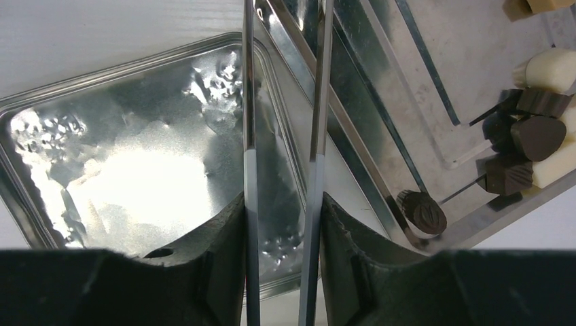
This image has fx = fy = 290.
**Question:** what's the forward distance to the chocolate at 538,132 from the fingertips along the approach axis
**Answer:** roughly 6.5 cm

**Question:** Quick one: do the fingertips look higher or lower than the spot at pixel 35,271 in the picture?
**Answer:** higher

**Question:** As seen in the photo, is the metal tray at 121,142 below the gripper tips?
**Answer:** no

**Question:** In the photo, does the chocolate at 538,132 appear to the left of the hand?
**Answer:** no

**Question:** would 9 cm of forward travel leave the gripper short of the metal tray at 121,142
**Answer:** no

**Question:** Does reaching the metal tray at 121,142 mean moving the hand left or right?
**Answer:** left

